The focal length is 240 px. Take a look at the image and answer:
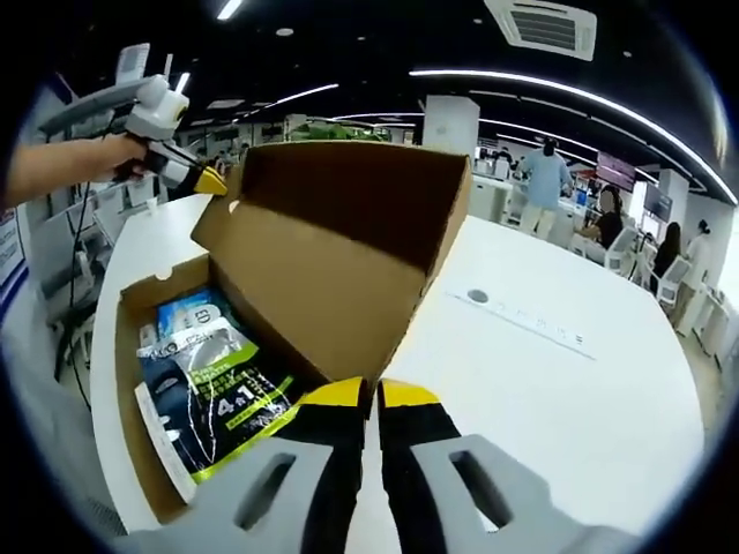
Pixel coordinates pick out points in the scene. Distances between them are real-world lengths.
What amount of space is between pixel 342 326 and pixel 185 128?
7.148 m

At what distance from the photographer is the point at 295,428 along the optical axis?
2.59 inches

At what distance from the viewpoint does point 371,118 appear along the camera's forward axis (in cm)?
552.0

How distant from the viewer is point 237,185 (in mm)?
284

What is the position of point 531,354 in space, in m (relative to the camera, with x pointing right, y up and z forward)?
(0.226, -0.115, 0.274)

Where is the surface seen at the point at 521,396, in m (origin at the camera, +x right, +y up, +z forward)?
(0.175, -0.144, 0.216)

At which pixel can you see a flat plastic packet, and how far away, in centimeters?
(214, 398), 14.0 centimeters

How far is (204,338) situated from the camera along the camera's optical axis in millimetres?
202

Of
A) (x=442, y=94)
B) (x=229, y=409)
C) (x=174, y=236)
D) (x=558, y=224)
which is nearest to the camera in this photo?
(x=229, y=409)

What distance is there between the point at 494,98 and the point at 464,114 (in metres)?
0.857

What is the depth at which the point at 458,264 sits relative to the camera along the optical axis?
505 millimetres

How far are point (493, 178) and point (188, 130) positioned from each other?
7.326m

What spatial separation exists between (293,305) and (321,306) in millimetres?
28

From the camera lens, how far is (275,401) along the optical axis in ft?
0.501

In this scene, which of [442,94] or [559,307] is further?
[442,94]

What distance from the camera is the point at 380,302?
0.505 ft

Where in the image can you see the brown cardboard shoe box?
(136,381)

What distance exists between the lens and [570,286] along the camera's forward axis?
0.449m

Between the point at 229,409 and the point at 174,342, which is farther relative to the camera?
the point at 174,342
